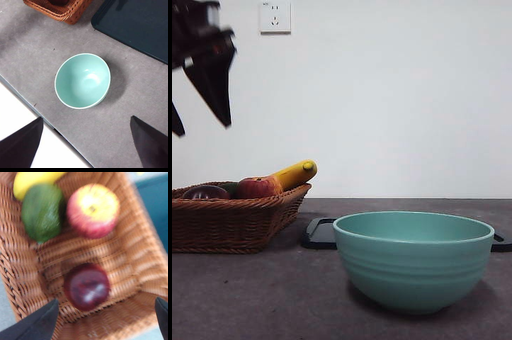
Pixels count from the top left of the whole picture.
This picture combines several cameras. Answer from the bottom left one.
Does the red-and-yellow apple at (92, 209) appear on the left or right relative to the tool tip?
left

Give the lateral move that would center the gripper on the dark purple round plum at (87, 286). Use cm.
left by 2.5

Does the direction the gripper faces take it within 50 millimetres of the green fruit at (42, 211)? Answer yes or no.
No

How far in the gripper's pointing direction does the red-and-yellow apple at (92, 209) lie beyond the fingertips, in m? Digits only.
0.115

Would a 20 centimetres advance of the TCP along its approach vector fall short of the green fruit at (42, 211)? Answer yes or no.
No

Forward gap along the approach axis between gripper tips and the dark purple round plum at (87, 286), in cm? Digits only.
7.2

